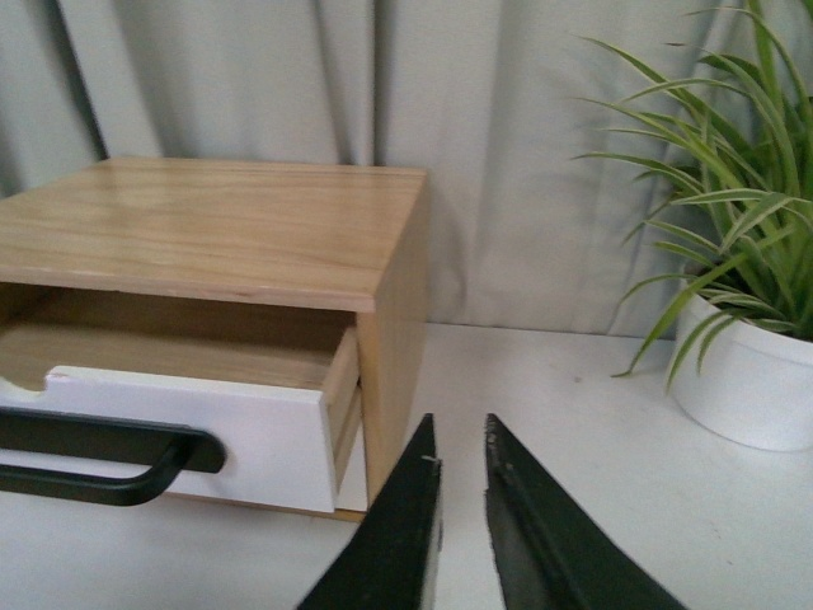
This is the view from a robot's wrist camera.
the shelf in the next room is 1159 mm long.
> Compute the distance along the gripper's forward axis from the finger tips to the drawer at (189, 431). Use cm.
10.8 cm
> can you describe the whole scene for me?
a small wooden cabinet with a white-fronted drawer sits on a white surface, and the drawer is partly open with a dark handle on it. to the right there's a leafy green plant in a white pot, and pale curtains hang behind everything. two dark gripper fingers reach in from the bottom.
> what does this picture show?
it shows a gripper in front of a wooden cabinet with its drawer pulled open, next to a potted plant on a white surface.
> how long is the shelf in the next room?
1159 mm
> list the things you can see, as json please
["wooden cabinet", "white-fronted drawer", "dark handle", "potted plant", "white pot", "pale curtains", "white surface", "gripper fingers"]
